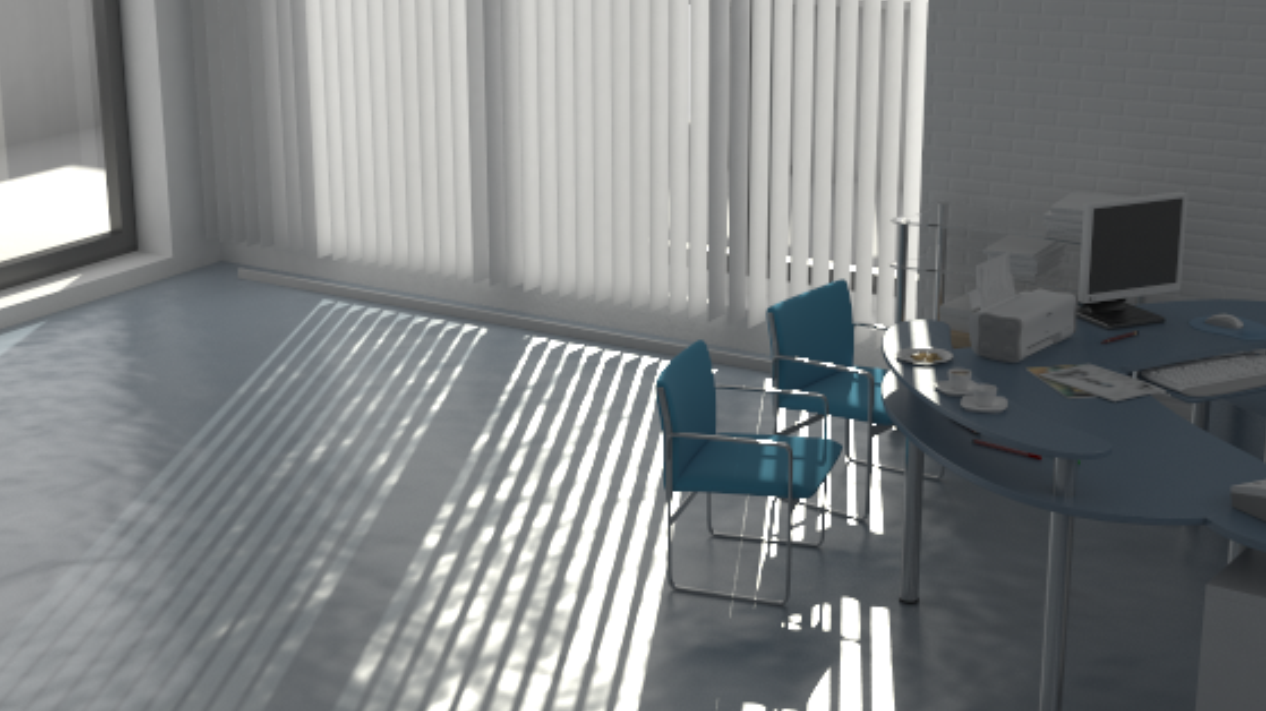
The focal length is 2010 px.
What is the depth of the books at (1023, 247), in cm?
760.8
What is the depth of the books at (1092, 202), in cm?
740.1
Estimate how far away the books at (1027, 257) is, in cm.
761.0
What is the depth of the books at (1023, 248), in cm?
761.2
